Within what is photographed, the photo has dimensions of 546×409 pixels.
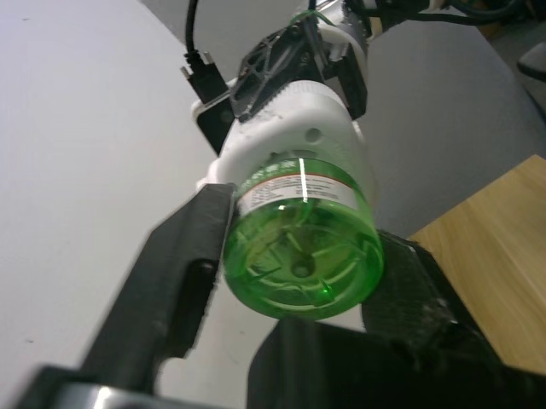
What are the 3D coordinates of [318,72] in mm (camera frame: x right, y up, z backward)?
(20, 58, -149)

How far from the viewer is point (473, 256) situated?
0.475 metres

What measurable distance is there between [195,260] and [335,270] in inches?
1.48

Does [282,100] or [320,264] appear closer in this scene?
[320,264]

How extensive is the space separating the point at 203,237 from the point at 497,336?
42.8 cm

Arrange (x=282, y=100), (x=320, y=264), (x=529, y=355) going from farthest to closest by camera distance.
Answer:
(x=529, y=355) → (x=282, y=100) → (x=320, y=264)

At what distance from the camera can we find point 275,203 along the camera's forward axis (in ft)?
0.259

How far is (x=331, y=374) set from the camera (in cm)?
4.9

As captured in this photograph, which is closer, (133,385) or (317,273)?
(133,385)

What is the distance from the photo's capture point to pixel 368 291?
85 millimetres

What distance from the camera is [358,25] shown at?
0.740 feet

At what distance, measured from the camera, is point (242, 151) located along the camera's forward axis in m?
0.114

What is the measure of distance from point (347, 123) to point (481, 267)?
440mm

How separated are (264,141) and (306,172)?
29 mm

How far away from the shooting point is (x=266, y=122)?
4.45 inches

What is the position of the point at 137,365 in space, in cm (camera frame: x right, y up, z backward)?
(-2.5, -2.9, -6.0)

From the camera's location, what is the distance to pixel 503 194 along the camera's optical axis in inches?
18.68

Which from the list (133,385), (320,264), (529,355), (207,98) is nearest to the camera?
(133,385)

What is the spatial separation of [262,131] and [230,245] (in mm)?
44

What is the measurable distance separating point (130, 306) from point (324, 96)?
9.1cm

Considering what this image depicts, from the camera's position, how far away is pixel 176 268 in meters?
0.067

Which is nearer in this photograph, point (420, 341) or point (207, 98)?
point (420, 341)

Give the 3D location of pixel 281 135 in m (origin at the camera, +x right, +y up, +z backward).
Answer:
(0.002, 0.023, -0.111)
